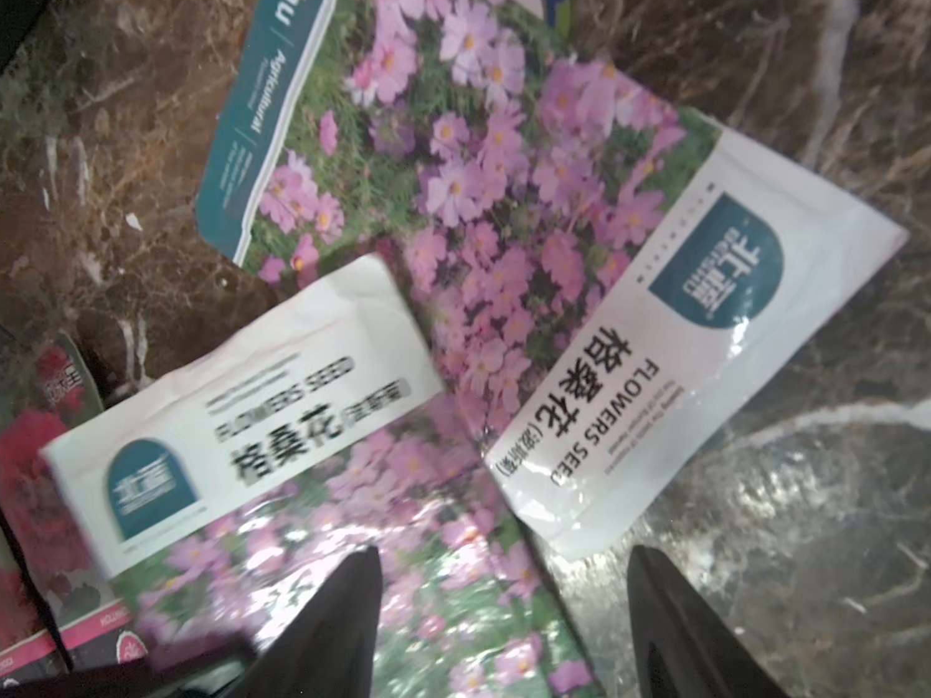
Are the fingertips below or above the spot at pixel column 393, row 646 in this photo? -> The fingertips appear above the spot at pixel column 393, row 646 in the photo.
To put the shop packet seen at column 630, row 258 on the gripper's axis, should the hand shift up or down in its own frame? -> In the gripper's own frame, pointing straight at the shop packet seen at column 630, row 258 requires the gripper to move up.
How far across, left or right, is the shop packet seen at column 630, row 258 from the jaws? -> 3.3 cm right to line up with the shop packet seen at column 630, row 258.
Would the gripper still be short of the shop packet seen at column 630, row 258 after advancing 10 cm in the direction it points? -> Nope.
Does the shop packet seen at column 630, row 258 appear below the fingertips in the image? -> Nope.
